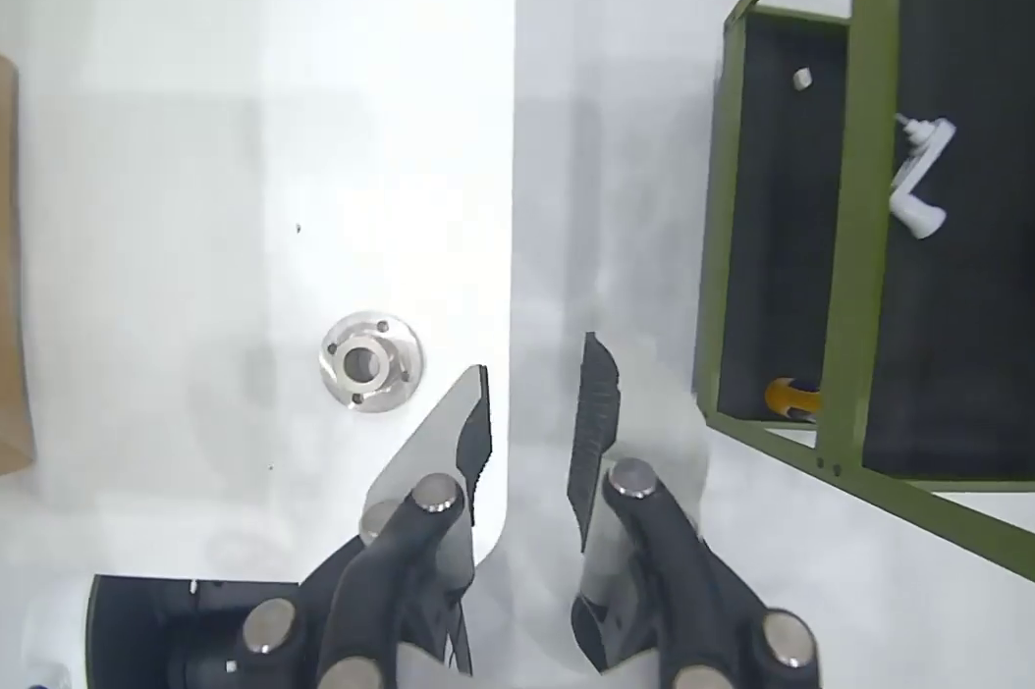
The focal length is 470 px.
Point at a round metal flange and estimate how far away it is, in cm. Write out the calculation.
Pixel: (371, 355)
Opposite edges: (371, 311), (371, 411)
Size in the image = 411 - 311 = 100 px
True size ~ 5.6 cm
Depth = focal length * true size / size in the image = 470 * 5.6 / 100 = 26.3 cm
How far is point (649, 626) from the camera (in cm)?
7.0
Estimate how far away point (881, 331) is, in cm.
46.2
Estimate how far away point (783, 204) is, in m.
0.764
